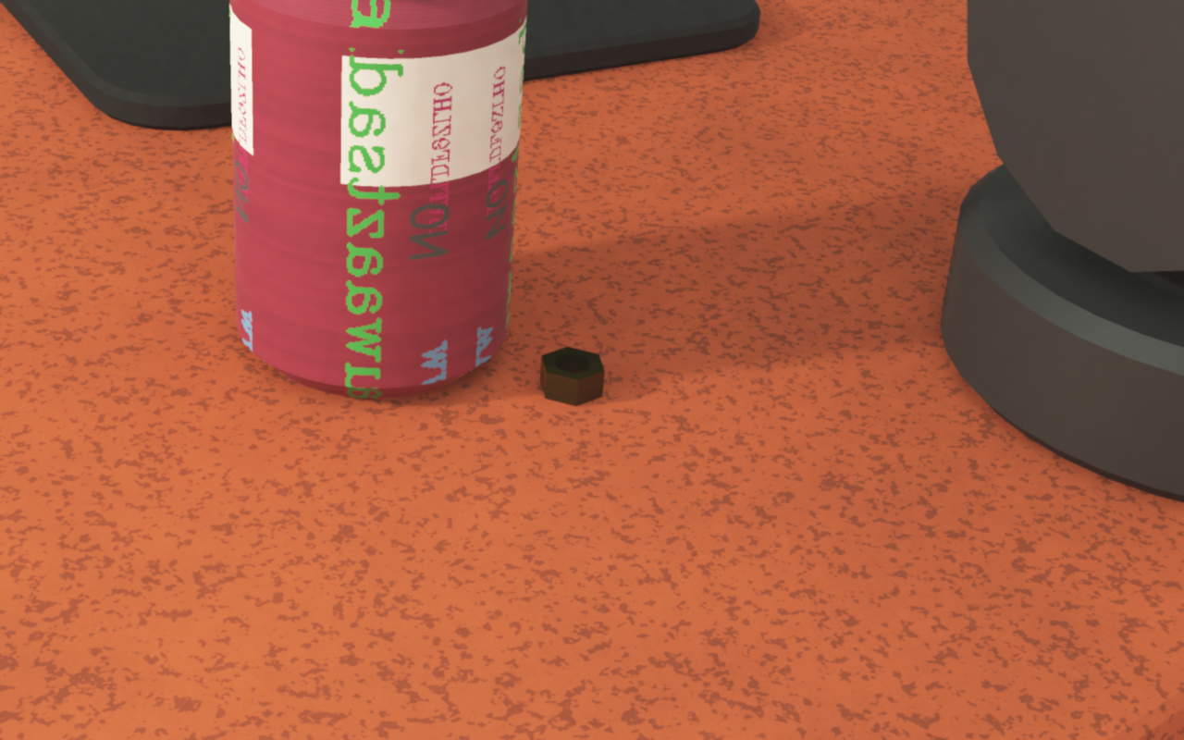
distance the nut at column 572, row 376 and the spot at pixel column 733, row 351
Answer:
4.7 cm
Determine the distance from the spot at pixel column 990, row 161 to the spot at pixel column 1175, row 494.
Answer:
17.6 cm
What is the depth value of the spot at pixel column 733, row 351?
Answer:
45.8 cm
Who's farther from the camera here, the nut at column 572, row 376 or the spot at pixel column 530, row 70?
Answer:
the spot at pixel column 530, row 70
Could you estimate how far the spot at pixel column 787, row 544 is from the camera?
Answer:
39.1 cm
Quick one: depth of the spot at pixel column 990, row 161?
Answer:
56.5 cm
